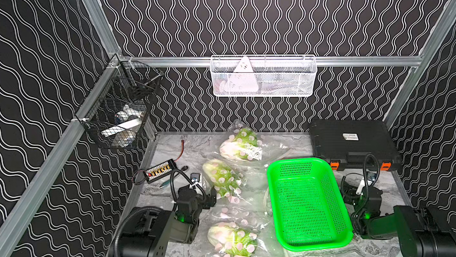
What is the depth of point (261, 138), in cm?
110.2
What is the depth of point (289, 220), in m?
0.932
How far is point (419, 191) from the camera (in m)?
0.975
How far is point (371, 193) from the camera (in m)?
0.754
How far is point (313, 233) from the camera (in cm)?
89.9
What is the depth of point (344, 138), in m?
1.115
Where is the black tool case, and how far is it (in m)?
(347, 144), 1.101 m
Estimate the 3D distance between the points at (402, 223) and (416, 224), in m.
0.025
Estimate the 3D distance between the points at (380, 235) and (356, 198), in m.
0.205
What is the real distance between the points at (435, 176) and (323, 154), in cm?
40.7
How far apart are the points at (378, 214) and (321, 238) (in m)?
0.224
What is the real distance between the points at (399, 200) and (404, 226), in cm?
55.9
